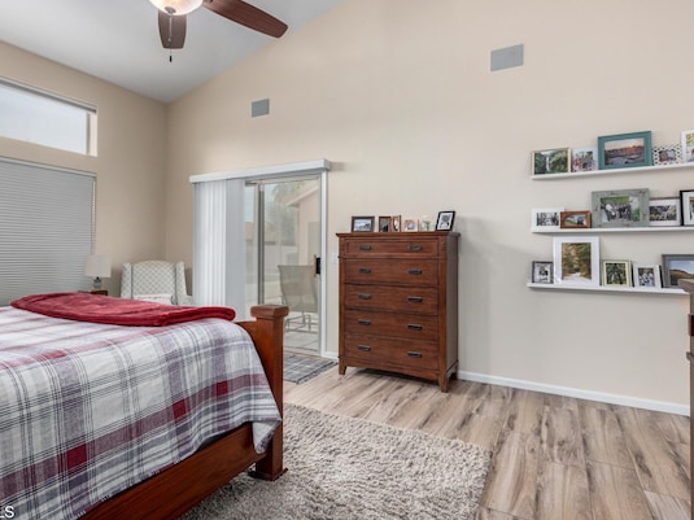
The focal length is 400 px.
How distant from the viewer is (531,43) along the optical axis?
10.3ft

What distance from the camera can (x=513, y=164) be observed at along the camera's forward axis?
126 inches

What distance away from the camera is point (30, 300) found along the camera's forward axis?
227cm

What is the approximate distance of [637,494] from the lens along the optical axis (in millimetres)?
1785

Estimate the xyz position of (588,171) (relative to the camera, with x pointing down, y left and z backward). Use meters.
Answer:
(-0.64, -1.74, -2.92)

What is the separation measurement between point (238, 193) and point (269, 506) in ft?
11.6

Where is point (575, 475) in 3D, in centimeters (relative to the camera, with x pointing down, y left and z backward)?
(103, -109, -193)

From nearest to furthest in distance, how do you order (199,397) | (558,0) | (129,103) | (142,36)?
(199,397) → (558,0) → (142,36) → (129,103)

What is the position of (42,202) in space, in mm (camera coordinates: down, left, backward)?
(-575, 3071, -3927)

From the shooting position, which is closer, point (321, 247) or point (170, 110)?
point (321, 247)

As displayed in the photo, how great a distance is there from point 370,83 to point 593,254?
244 centimetres

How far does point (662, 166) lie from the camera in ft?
8.87

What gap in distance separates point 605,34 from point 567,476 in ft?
9.71

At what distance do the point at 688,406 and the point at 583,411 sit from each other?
0.66m

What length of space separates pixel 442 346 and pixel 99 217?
396 cm

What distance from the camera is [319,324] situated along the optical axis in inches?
161

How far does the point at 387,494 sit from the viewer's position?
1.74m

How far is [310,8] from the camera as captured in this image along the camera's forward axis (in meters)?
3.92

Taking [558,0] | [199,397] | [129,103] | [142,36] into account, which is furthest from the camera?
[129,103]

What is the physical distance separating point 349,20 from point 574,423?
3921mm

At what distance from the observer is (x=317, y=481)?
1814mm

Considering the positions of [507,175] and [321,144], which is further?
[321,144]

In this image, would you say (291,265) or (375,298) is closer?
(375,298)
